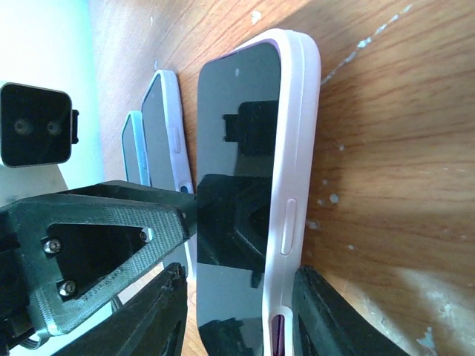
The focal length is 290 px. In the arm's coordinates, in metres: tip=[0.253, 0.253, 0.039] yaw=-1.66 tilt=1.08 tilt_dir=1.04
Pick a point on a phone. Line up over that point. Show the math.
Phone: at (260, 90)
Spot straight below the gripper: (255, 272)
Offset right in the picture ~ 0.003 m
Offset up in the picture ~ 0.059 m
Picture right, in the arm's axes = (cos(yaw), sin(yaw)) = (cos(-1.66), sin(-1.66)) = (-0.089, -0.996)
Picture up, in the arm's axes = (-sin(yaw), cos(yaw)) = (0.996, -0.089)
Move = offset right * picture right + offset up * picture up = 0.003 * (-0.089, -0.996) + 0.059 * (0.996, -0.089) = (0.058, -0.008) m
Target = tip + move = (0.253, 0.253) + (0.058, -0.008) = (0.311, 0.245) m
Length of the move = sqrt(0.058**2 + (-0.008)**2) = 0.059 m
Lined up to begin with (within 0.02 m)? 0.059 >= 0.02, so no
